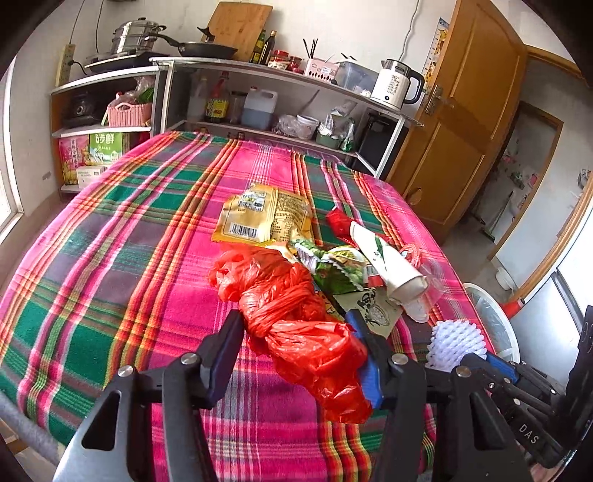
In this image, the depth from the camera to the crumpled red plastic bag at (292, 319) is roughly 11 centimeters.
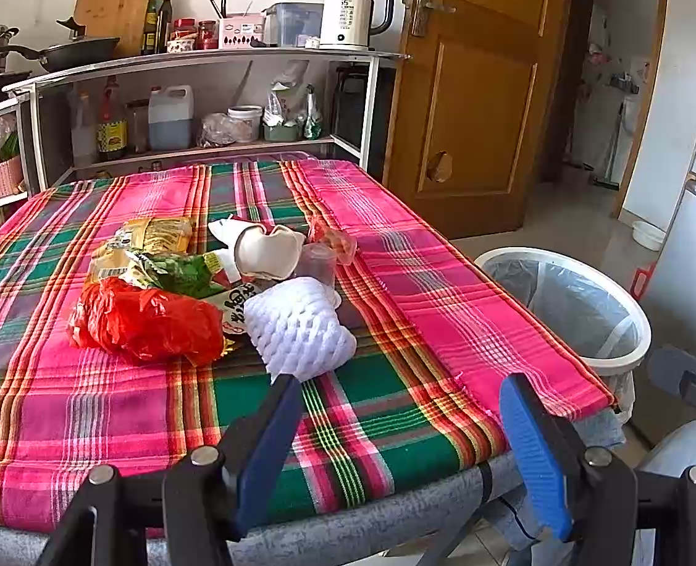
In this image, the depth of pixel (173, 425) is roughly 19 centimeters.
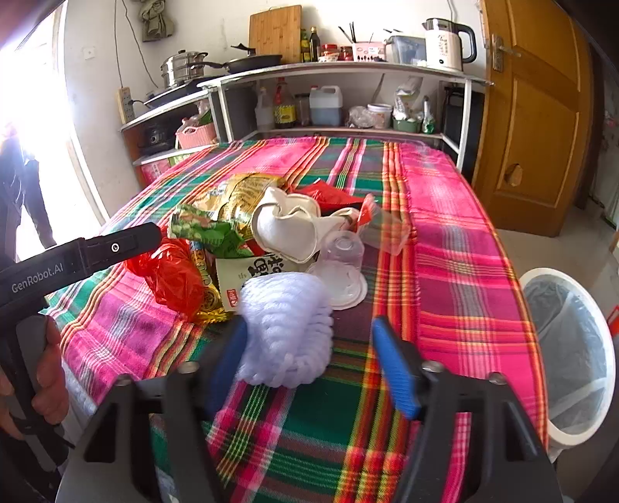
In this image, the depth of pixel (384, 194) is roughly 27 centimeters.
